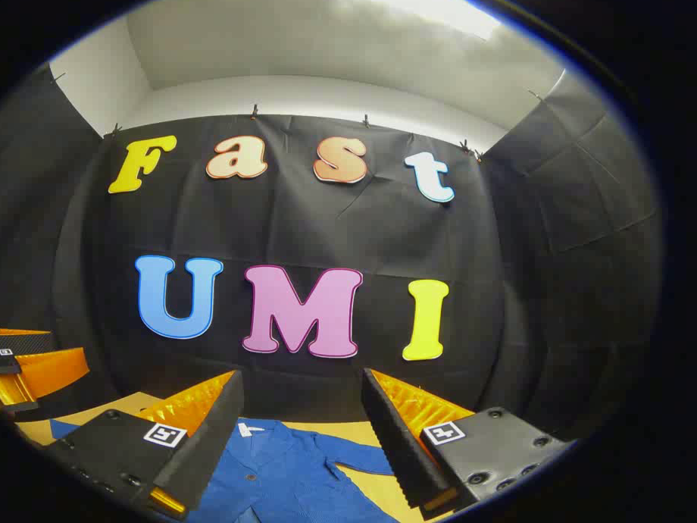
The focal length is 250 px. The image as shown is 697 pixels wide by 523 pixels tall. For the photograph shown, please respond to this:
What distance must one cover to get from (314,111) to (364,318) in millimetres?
1187

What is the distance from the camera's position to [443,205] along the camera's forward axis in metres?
0.964

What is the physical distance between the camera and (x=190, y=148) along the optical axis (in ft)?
2.399

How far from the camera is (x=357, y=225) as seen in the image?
83.3 cm

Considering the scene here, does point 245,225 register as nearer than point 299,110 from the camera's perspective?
Yes

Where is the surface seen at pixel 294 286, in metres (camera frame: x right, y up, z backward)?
(-0.166, -0.089, -0.728)

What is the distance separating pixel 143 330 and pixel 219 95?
53.23 inches

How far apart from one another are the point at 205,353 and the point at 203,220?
0.523 metres

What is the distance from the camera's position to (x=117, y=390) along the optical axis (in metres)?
0.472

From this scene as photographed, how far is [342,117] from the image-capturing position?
109.5 centimetres

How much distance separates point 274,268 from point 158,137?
0.868 metres

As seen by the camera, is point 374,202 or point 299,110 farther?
point 299,110

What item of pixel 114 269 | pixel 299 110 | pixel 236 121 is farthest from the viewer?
pixel 299 110

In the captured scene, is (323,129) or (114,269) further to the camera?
(323,129)

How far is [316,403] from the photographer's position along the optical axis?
2.222 feet

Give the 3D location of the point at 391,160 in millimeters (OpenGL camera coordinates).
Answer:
(208, 501, -974)

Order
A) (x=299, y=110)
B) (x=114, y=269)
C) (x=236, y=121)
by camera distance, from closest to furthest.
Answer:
1. (x=114, y=269)
2. (x=236, y=121)
3. (x=299, y=110)

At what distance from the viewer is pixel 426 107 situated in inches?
49.80

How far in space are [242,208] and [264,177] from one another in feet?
0.540

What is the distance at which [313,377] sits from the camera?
27.14 inches

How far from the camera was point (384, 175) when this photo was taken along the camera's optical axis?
3.060ft

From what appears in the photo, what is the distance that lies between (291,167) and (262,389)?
0.913 metres

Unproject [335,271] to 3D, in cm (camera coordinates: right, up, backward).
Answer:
(-3.9, -3.7, -76.3)
